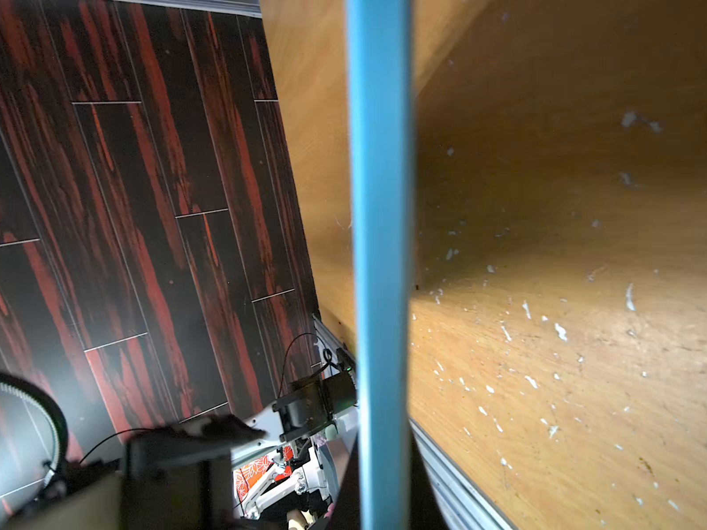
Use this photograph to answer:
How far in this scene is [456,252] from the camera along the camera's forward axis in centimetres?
23.9

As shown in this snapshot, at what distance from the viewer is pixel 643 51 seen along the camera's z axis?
0.376ft

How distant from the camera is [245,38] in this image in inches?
26.66

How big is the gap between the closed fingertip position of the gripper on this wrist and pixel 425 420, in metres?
0.290

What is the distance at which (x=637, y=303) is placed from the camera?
0.134 m

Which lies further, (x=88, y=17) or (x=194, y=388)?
(x=194, y=388)

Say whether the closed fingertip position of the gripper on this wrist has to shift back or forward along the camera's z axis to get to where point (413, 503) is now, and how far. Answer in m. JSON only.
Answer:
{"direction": "back", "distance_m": 0.033}

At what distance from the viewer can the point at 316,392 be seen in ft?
1.654

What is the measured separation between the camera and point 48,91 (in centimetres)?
56.4

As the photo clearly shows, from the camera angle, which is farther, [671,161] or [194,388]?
[194,388]

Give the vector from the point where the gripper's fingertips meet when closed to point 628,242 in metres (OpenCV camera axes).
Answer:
(0.122, -0.060, 0.036)

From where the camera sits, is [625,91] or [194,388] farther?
[194,388]

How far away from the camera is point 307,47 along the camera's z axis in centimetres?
43.2

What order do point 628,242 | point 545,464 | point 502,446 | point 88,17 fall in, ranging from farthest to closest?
point 88,17, point 502,446, point 545,464, point 628,242

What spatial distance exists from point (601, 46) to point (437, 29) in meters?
0.116

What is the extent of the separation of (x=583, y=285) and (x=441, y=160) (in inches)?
5.09

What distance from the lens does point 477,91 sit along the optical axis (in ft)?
0.622

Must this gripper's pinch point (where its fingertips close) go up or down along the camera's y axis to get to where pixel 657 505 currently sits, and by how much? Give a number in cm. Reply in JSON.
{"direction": "down", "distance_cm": 6.6}

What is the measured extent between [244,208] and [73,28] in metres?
0.404

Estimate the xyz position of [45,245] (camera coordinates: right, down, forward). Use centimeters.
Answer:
(-57.7, -3.5, 58.8)

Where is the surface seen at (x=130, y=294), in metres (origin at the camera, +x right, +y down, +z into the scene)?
(-0.469, 0.058, 0.652)

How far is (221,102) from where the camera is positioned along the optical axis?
2.219 ft

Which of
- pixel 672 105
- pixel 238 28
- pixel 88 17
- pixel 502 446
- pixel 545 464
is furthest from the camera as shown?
pixel 238 28

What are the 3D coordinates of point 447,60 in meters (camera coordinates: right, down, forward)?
(0.067, -0.135, 0.206)

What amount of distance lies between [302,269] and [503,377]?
0.630 meters

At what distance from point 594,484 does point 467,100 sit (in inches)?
9.48

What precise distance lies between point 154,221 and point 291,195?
0.297m
